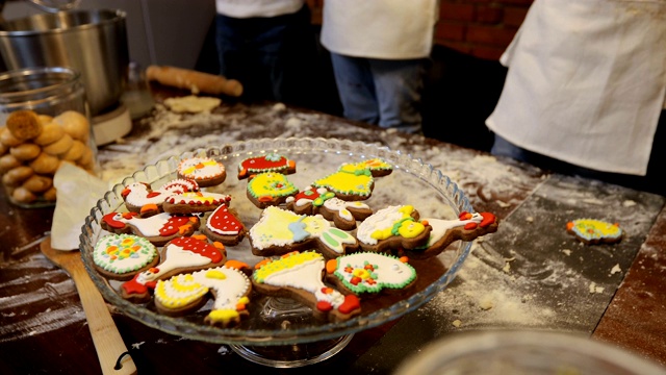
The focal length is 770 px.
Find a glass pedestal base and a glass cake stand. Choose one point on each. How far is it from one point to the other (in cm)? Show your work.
Glass pedestal base: pixel (292, 352), depth ≈ 65.7 cm
Glass cake stand: pixel (286, 316), depth ≈ 63.7 cm
Difference across the image ≈ 3.5 cm
Depth difference = 65.7 - 63.7 = 2.0 cm
Total distance = √(difference across the image² + depth difference²) = √(3.5² + 2.0²) = 4.0 cm
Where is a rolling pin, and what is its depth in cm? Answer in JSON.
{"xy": [194, 80], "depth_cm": 134.8}
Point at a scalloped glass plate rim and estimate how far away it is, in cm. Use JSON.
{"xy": [276, 334], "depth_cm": 54.2}
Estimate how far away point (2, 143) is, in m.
0.88
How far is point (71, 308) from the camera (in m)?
0.72
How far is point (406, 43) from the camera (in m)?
1.33
